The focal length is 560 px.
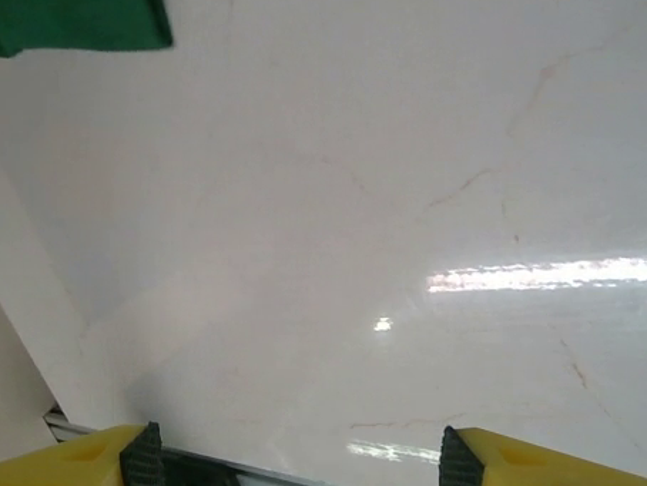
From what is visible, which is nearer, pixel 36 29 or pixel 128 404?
pixel 36 29

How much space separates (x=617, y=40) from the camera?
21.0 centimetres

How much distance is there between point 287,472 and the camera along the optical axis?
0.477m

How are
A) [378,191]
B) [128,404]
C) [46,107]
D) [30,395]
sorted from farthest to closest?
[30,395], [128,404], [46,107], [378,191]

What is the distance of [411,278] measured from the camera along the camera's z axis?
0.311 meters

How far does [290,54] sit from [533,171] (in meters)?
0.134

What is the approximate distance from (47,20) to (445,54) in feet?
0.802

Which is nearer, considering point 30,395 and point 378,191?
point 378,191

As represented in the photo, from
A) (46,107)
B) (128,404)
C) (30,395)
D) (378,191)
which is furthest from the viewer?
(30,395)

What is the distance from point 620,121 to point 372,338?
7.30 inches

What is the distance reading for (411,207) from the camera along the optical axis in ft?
0.953

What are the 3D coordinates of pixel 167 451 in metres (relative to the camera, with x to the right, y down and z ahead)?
(-0.170, 0.227, 0.598)

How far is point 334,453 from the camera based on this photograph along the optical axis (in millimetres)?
426

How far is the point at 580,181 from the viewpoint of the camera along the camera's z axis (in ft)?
0.785

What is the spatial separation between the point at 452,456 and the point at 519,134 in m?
0.186

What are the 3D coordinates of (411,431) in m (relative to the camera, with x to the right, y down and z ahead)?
(0.057, 0.123, 0.366)

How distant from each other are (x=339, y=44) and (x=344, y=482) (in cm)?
32.7

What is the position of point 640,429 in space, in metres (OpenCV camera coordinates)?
(0.153, 0.090, 0.275)

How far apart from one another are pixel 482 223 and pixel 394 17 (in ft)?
0.338

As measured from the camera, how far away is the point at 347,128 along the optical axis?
29.0cm

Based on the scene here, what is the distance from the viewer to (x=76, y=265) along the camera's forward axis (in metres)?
0.526

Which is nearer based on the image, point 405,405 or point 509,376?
point 509,376

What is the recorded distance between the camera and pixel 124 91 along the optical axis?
37.3 cm
